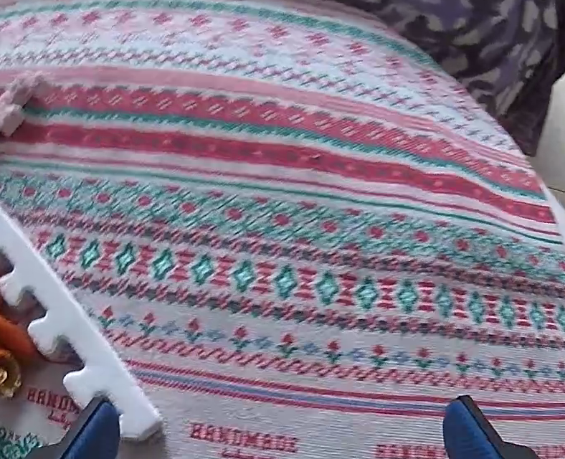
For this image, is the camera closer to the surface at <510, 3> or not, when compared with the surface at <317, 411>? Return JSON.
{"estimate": false}
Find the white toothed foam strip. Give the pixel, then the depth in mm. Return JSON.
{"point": [54, 310], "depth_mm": 154}
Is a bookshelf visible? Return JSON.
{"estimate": false}
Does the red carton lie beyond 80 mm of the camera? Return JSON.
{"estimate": null}
